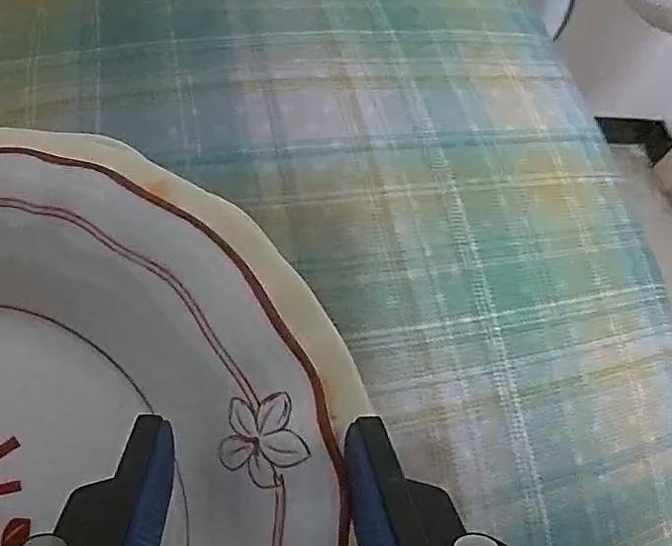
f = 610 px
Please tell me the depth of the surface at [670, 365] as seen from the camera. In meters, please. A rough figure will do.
0.21 meters.

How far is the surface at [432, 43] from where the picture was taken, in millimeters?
249 millimeters.

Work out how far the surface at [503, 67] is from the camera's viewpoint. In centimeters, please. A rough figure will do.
25 centimeters.

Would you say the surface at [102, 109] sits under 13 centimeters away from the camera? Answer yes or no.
No.

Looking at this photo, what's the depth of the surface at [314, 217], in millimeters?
202 millimeters.

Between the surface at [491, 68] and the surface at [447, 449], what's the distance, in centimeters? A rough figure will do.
16 centimeters.

